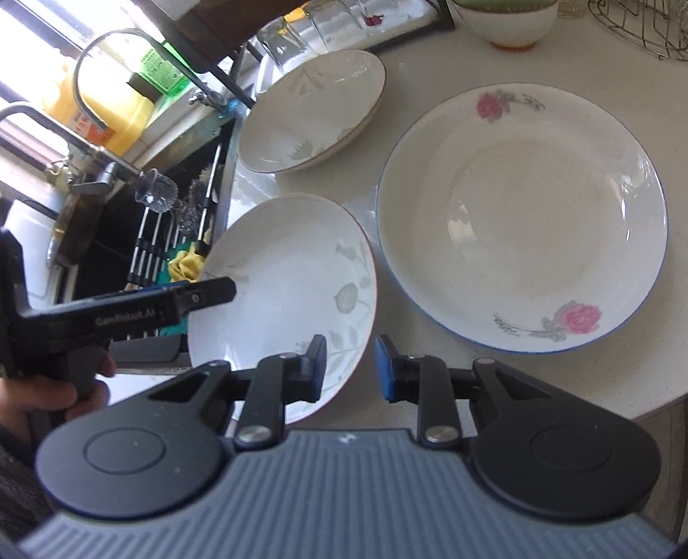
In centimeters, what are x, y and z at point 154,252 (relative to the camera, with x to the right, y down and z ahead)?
(-36.9, -1.9, 52.1)

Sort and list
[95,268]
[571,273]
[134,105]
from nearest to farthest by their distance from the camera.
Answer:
1. [571,273]
2. [134,105]
3. [95,268]

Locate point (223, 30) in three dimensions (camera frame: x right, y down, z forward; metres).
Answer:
(-0.178, -0.330, 0.335)

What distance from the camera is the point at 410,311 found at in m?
0.214

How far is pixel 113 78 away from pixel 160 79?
0.516ft

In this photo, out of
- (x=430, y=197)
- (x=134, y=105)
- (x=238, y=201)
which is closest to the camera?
(x=430, y=197)

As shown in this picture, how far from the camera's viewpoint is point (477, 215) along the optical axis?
0.211 m

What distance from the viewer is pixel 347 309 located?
23.1 centimetres

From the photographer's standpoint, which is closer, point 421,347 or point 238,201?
point 421,347

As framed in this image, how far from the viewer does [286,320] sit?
10.18 inches

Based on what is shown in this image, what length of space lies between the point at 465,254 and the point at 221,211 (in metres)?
0.287

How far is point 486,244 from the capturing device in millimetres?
201

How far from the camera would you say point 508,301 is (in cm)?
18.0

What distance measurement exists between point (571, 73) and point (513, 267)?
0.221 metres

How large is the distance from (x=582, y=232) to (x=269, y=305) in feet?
0.837

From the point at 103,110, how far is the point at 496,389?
30.92 inches

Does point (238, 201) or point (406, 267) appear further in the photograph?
point (238, 201)

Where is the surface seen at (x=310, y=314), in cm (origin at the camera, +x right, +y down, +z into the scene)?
(-3.1, 4.1, 25.0)

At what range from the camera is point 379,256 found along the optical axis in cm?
24.3

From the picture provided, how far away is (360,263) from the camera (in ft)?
0.745

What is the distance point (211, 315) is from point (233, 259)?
0.057m

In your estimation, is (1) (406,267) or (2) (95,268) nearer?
(1) (406,267)

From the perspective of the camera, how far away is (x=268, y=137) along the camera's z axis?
1.140ft
